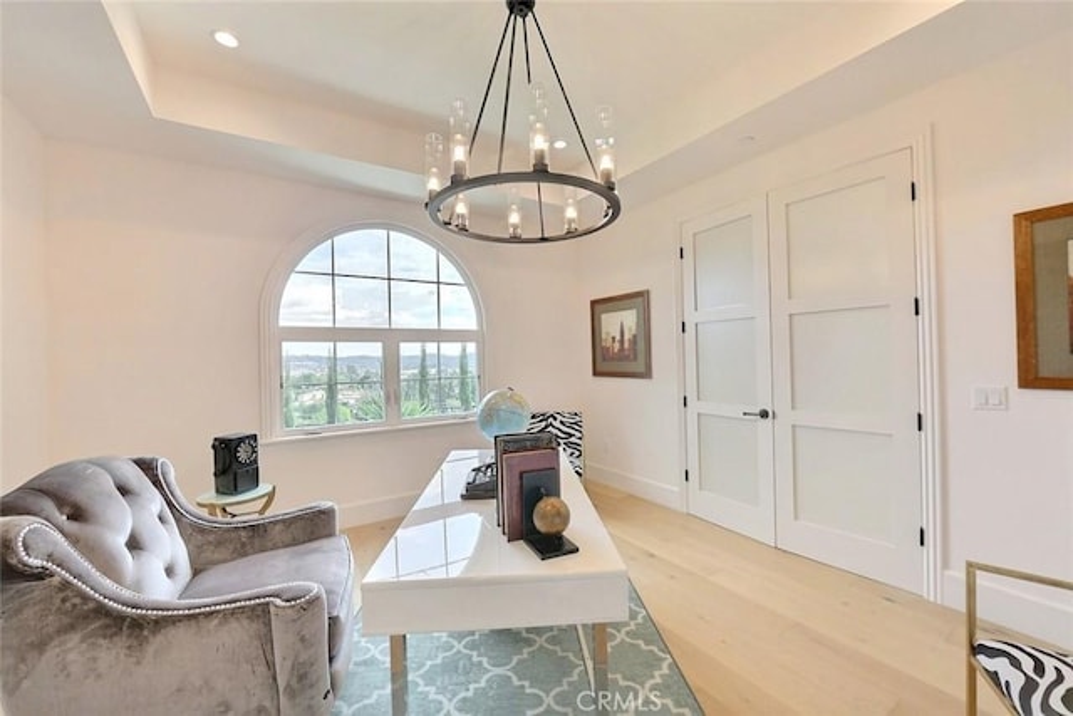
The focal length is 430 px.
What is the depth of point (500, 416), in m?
1.95
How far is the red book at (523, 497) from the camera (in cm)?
139.8
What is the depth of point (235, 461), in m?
2.44
